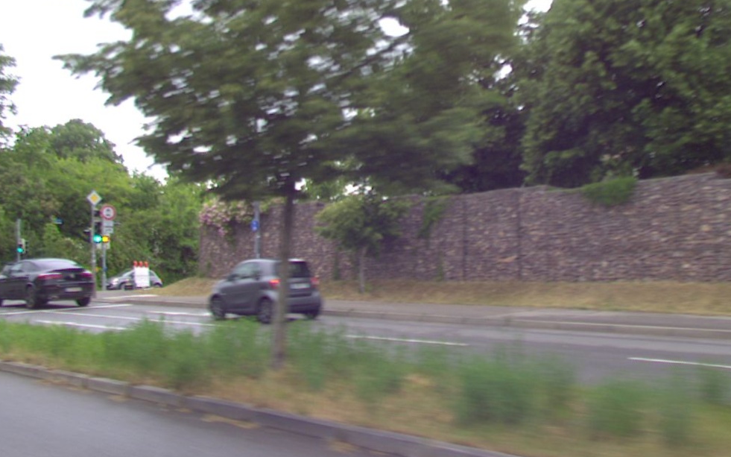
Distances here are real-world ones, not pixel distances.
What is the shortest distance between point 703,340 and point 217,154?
31.9 ft

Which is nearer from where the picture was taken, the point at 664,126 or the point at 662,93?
the point at 664,126

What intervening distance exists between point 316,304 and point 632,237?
9227mm

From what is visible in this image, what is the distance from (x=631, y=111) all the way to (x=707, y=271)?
5730mm

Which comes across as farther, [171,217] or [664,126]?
[171,217]

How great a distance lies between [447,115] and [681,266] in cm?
1421

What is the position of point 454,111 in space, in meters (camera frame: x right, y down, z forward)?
(0.95, -1.18, 7.74)

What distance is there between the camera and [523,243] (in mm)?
22975

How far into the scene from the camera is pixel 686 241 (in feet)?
63.7

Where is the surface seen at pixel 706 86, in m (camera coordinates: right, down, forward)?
(9.92, -4.00, 21.17)

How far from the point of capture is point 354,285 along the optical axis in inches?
1071

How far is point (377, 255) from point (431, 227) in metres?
2.02

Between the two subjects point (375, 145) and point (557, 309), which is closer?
point (375, 145)

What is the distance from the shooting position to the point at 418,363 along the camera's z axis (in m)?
8.48

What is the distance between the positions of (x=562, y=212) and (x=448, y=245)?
4227 mm

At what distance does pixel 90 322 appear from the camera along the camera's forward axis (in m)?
21.2

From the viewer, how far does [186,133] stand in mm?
7761

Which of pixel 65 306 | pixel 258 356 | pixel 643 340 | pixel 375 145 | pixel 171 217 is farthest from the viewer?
pixel 171 217

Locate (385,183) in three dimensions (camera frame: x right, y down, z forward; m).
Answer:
(0.24, -0.49, 8.40)

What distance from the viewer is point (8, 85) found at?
6141cm

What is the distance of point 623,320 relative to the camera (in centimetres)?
1656

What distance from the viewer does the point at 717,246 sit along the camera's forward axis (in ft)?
62.1

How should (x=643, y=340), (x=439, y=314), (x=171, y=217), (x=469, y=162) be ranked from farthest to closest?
1. (x=171, y=217)
2. (x=439, y=314)
3. (x=643, y=340)
4. (x=469, y=162)
